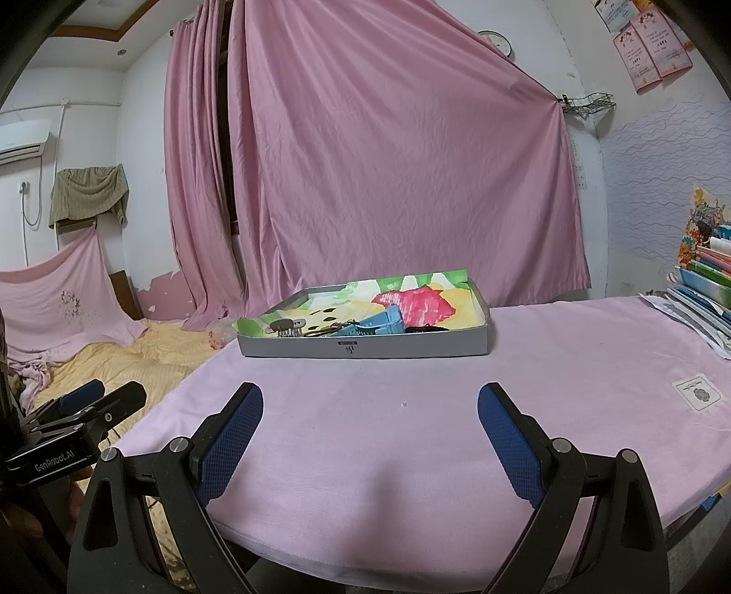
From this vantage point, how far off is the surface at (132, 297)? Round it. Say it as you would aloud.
seventy-three inches
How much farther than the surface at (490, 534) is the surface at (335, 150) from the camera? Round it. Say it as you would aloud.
thirty-eight inches
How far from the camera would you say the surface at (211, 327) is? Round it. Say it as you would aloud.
fifty-seven inches
